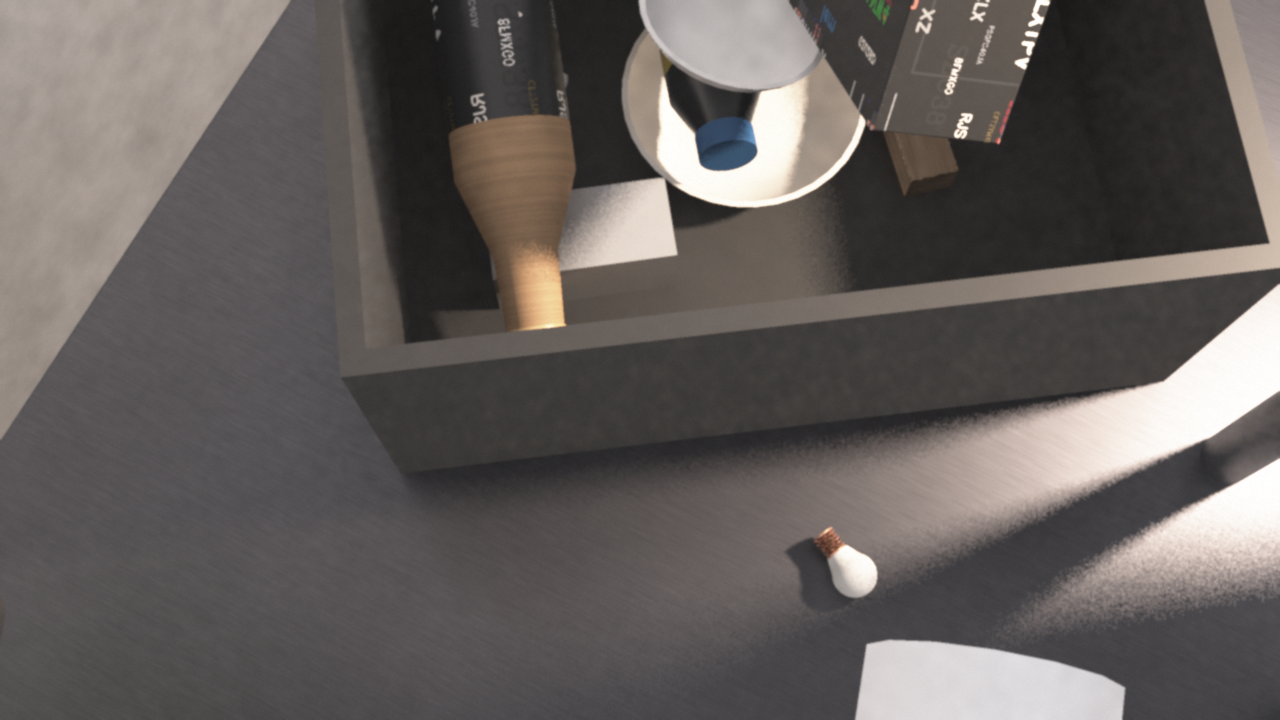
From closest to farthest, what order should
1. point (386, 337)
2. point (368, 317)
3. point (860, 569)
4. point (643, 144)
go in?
point (368, 317)
point (386, 337)
point (860, 569)
point (643, 144)

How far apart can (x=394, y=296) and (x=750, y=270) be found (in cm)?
19.1

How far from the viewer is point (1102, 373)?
760mm

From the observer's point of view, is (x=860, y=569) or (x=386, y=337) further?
(x=860, y=569)

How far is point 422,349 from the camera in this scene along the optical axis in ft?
2.02

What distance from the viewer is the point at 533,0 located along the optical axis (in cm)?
72.7

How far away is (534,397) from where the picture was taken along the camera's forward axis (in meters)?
0.67

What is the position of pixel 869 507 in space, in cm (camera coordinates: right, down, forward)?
(11.7, 7.5, 77.1)

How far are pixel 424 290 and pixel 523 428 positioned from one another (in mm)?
121

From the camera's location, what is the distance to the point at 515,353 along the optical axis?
0.62 m

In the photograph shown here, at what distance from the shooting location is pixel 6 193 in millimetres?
1146

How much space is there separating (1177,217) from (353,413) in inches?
16.57

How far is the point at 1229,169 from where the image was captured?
663 mm

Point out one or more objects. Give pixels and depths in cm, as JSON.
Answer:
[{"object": "bottle", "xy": [510, 143], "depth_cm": 71.6}]

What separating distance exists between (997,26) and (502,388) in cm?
25.3

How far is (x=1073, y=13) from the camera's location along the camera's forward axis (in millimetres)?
831

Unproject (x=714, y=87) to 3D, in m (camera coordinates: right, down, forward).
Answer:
(0.037, -0.134, 0.744)

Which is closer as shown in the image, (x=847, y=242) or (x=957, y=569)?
(x=957, y=569)
